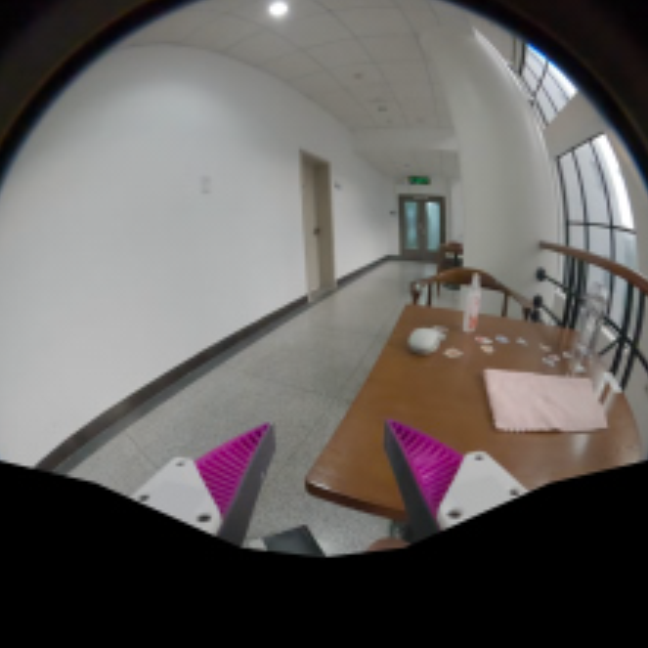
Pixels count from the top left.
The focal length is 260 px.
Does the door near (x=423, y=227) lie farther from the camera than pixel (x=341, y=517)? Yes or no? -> Yes.
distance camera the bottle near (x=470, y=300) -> Approximately 0.57 metres.
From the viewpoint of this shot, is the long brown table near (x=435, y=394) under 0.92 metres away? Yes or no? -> Yes.
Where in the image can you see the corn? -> I don't see the corn anywhere in the frame.
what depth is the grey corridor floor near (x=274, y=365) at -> Approximately 1.92 metres.
